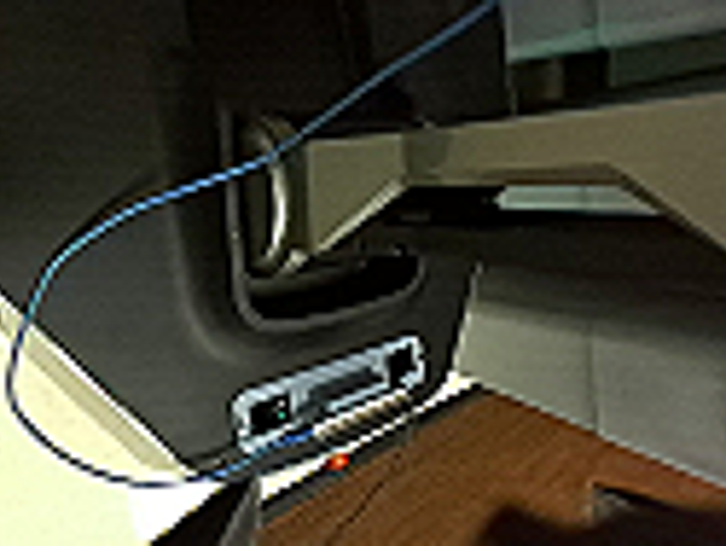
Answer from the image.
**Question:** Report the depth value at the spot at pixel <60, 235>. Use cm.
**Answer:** 35.2 cm

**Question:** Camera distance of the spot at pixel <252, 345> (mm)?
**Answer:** 437 mm

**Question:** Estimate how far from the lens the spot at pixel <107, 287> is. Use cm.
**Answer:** 36.7 cm

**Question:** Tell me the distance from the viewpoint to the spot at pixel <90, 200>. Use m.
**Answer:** 0.362 m

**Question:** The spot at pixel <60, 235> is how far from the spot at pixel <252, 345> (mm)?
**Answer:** 167 mm

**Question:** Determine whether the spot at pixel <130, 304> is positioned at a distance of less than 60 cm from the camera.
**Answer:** yes

